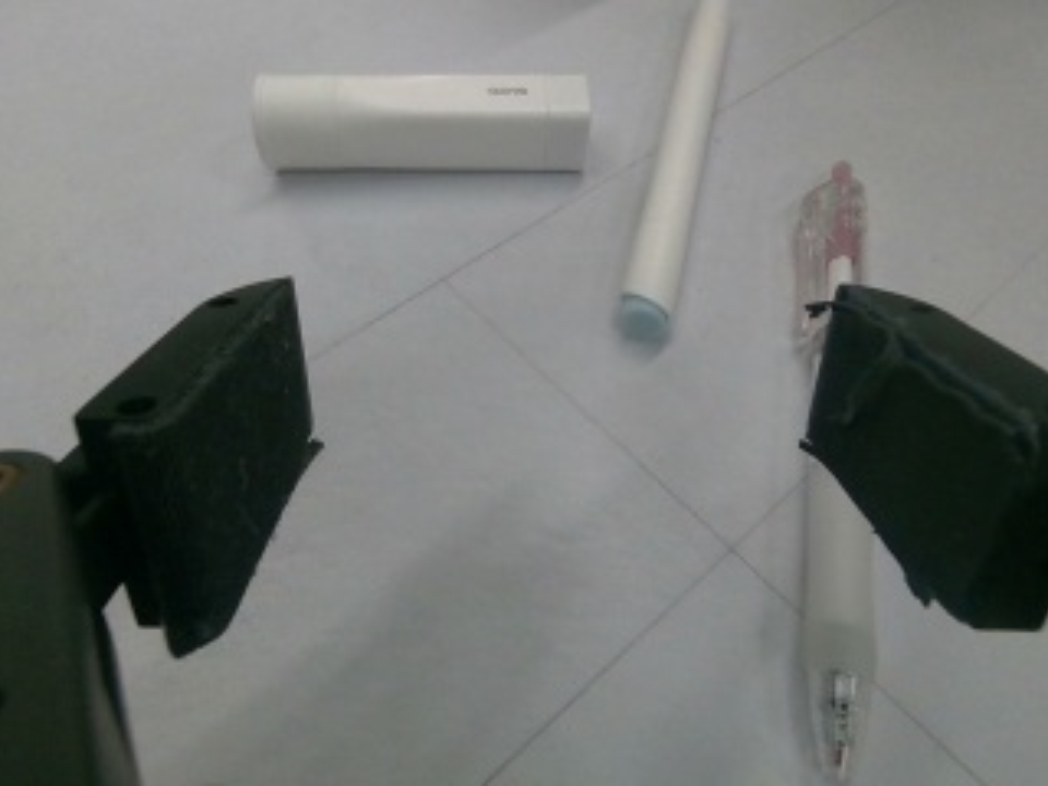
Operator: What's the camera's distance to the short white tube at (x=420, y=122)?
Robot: Approximately 18.8 cm.
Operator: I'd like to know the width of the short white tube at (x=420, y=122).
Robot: Approximately 2.4 cm.
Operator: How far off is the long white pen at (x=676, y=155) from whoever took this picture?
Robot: Approximately 19.3 cm.
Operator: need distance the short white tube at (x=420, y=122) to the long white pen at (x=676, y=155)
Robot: Approximately 6.9 cm.
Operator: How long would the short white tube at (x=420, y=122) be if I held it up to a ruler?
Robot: Approximately 8.9 cm.
